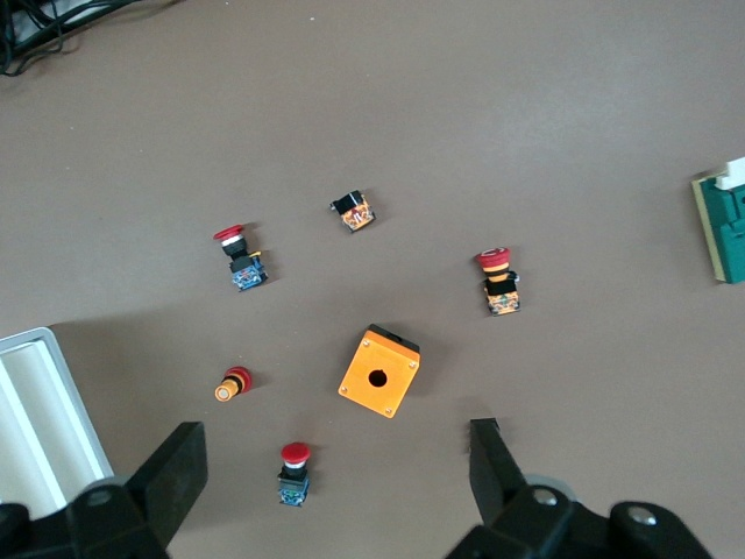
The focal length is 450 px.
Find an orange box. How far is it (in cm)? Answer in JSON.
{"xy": [384, 366], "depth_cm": 52.1}
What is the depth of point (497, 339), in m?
0.562
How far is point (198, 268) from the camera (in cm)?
59.3
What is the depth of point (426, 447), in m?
0.600
